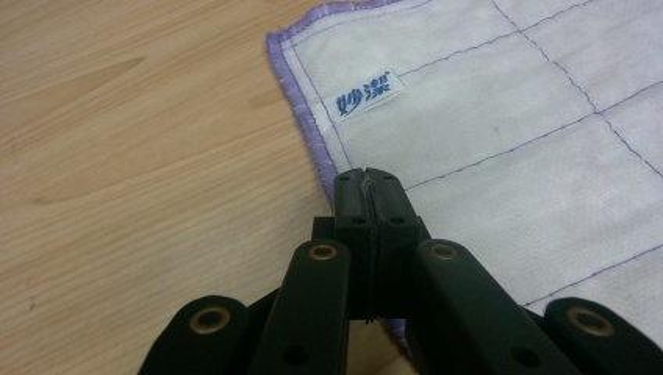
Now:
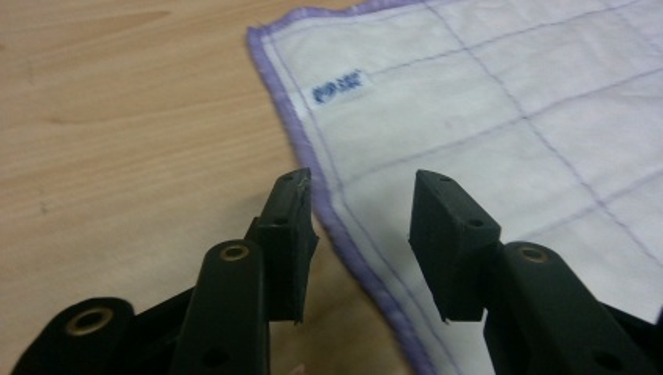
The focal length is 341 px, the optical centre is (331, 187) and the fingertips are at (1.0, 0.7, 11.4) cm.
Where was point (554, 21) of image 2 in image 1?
out of view
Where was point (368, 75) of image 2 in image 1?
[399, 76]
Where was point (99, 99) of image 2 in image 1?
[80, 170]
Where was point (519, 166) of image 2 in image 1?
[590, 177]
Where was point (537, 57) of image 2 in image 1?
[615, 31]
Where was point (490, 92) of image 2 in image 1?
[550, 84]
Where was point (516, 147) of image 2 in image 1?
[586, 153]
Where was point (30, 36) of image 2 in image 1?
[12, 110]
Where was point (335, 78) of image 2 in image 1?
[361, 84]
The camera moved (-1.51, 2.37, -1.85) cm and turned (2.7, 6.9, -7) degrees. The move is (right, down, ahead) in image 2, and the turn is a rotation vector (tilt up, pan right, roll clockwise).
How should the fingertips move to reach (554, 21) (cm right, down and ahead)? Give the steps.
Match in image 1: out of view, so can't triangulate
Depth ≈ 18.2 cm
Right of the camera ≈ 12.0 cm
Down from the camera ≈ -9.0 cm
Offset = (right, down, depth) - fingertips = (12.0, -9.0, 18.2) - (1.0, 0.7, 11.4) = (11.0, -9.7, 6.8) cm
Is that point where the fingertips would close? no
